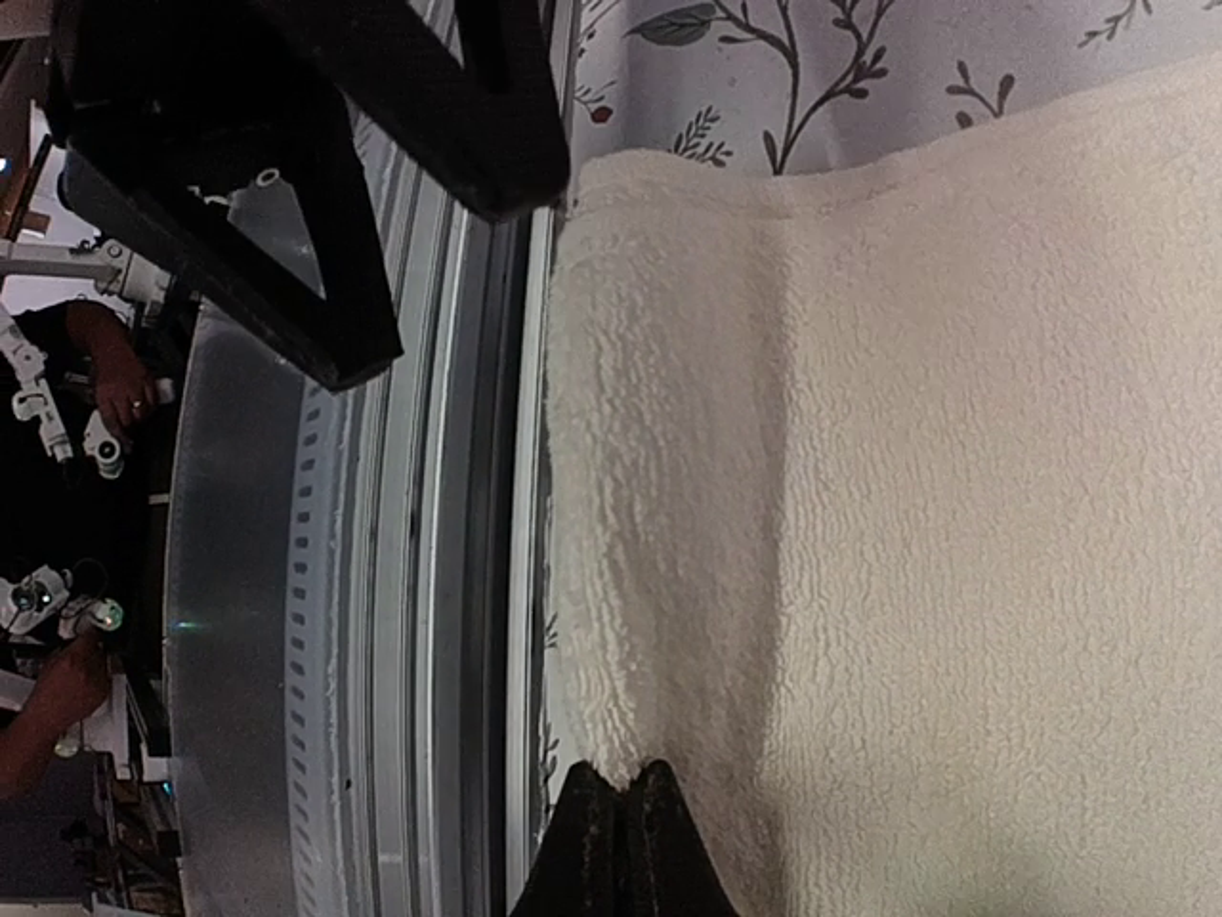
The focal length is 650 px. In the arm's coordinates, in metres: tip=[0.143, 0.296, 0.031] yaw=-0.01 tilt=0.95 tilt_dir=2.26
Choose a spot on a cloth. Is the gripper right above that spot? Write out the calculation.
Cloth: pixel (659, 660)
Where the gripper would land: (706, 758)
Error right in the picture ≈ 0.008 m, ignoring height (the point only appears left of the landing spot because of the viewpoint)
Error up in the picture ≈ 0.021 m
Picture right, in the arm's axes = (cos(yaw), sin(yaw)) = (cos(-0.01), sin(-0.01)) = (1.000, -0.010)
Picture up, in the arm's axes = (-sin(yaw), cos(yaw)) = (0.010, 1.000)
Move = error right × picture right + error up × picture up = 0.008 × (1.000, -0.010) + 0.021 × (0.010, 1.000) = (0.008, 0.021) m
Goal = tip + move = (0.143, 0.296) + (0.008, 0.021) = (0.151, 0.317) m
Length of the move = √(0.008² + 0.021²) = 0.022 m
Lined up (within 0.02 m)? 0.022 ≥ 0.02, so no
